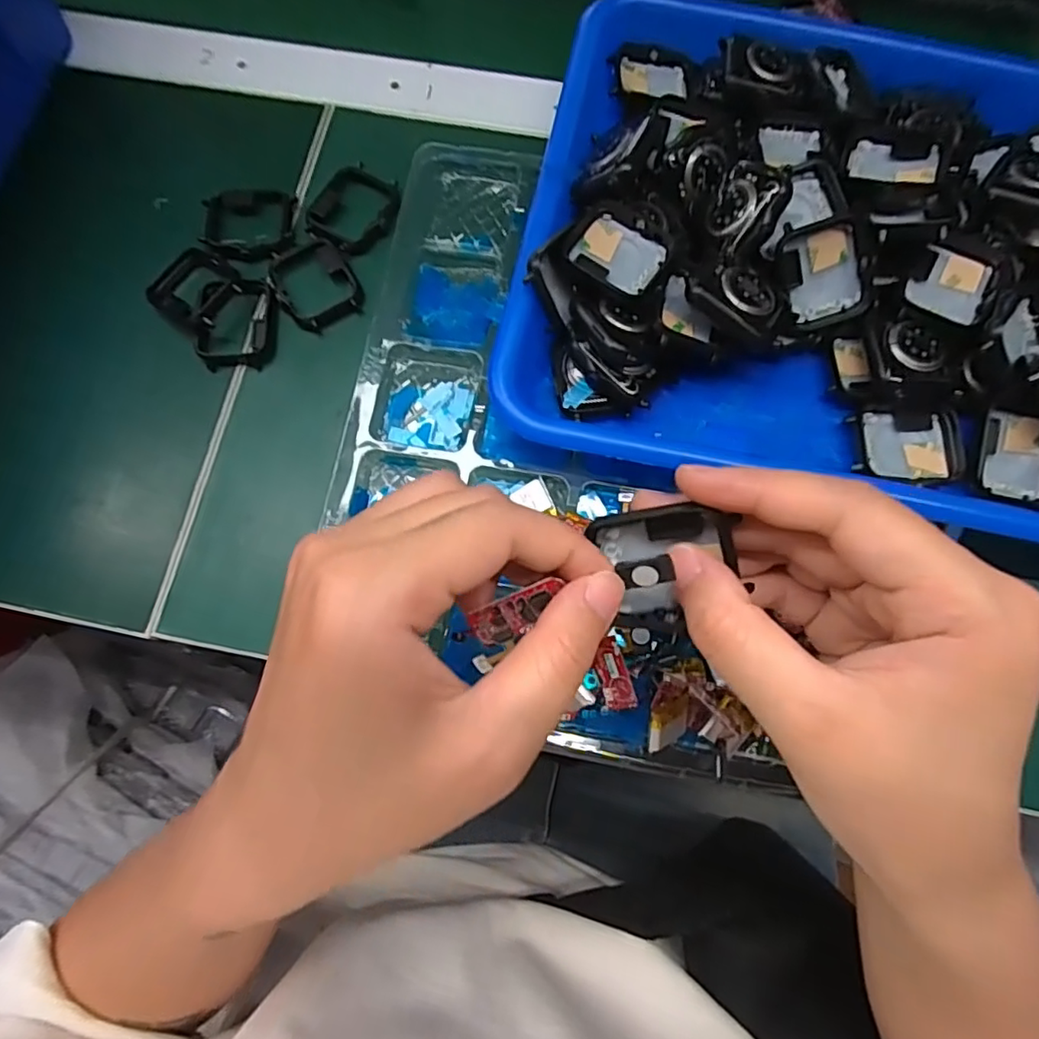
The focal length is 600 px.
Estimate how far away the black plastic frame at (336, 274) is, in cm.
29.6
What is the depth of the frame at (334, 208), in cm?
30.8
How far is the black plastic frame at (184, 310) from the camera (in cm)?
29.5
